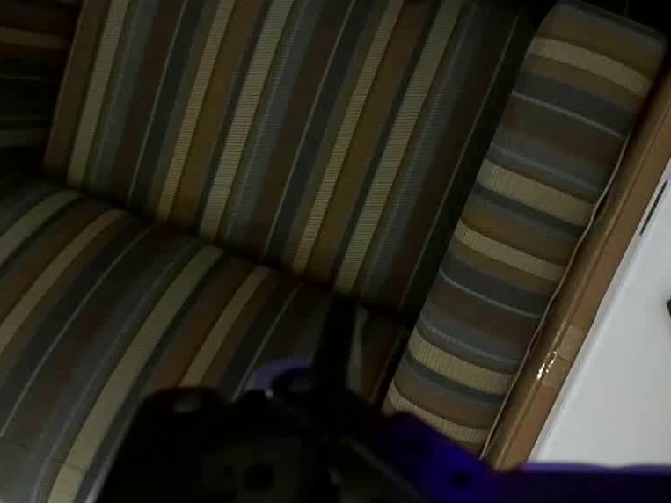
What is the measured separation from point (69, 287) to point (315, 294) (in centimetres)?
29.6

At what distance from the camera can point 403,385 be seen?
2.446ft

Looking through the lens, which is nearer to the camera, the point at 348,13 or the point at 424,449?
the point at 424,449

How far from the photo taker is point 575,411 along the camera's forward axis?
0.629 metres

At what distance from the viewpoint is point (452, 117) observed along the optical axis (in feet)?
2.744

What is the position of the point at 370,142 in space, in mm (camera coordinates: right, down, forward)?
(48, -147, 869)

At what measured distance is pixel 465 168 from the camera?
84.5 cm

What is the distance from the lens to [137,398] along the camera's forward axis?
75.2 cm

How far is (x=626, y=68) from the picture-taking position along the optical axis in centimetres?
60.4

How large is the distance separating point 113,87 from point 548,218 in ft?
2.060

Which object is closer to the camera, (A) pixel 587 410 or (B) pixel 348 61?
(A) pixel 587 410

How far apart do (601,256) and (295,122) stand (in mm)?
452

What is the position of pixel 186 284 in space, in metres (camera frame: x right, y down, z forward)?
(-0.184, 0.042, 0.843)

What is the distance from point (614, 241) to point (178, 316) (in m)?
0.511

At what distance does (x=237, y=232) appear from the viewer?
37.08 inches

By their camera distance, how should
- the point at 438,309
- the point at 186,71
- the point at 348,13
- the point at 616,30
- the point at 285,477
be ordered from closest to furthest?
the point at 285,477, the point at 616,30, the point at 438,309, the point at 348,13, the point at 186,71

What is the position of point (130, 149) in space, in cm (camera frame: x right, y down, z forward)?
(-28.4, -14.3, 95.3)

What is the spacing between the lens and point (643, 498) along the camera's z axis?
0.086 meters

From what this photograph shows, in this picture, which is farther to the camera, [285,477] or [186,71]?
[186,71]

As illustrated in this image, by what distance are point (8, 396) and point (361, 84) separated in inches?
21.70

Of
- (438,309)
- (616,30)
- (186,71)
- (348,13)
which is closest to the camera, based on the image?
(616,30)

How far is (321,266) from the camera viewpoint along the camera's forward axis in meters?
0.925

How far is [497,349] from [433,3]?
447 mm
